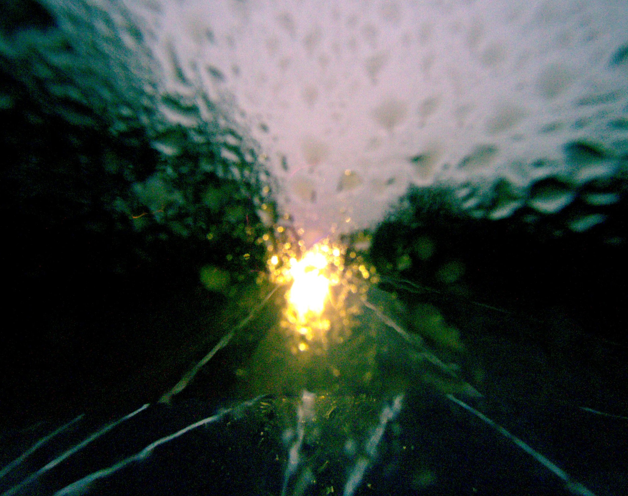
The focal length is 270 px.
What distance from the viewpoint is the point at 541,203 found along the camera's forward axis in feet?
87.8

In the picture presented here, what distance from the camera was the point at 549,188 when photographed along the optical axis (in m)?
27.1

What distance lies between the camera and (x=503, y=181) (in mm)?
25355

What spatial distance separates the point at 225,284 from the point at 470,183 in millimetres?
23348

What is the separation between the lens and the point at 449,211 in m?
28.0

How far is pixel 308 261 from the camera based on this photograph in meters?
21.3

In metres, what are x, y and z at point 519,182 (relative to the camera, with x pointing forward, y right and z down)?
(23.63, 17.31, -5.49)

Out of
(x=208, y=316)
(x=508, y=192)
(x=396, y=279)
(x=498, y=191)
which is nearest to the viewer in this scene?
(x=208, y=316)

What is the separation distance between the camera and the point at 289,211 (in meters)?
43.0

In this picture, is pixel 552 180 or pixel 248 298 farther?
pixel 552 180

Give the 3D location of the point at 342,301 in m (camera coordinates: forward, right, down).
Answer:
(9.58, 0.98, 1.89)

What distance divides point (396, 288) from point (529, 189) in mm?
20715

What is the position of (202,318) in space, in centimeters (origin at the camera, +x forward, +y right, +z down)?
(809, -338, 214)

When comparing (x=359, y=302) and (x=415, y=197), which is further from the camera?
(x=415, y=197)

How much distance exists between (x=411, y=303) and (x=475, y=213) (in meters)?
23.8

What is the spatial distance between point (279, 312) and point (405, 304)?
4.02m

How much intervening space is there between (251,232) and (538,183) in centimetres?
3595

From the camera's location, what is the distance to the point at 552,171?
27831 millimetres

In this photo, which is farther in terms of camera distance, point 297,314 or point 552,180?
point 552,180

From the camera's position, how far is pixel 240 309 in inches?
350

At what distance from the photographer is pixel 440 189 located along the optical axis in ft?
106

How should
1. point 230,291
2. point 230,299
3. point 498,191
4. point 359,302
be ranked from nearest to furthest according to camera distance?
point 359,302 → point 230,299 → point 230,291 → point 498,191

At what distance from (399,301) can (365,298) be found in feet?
3.88
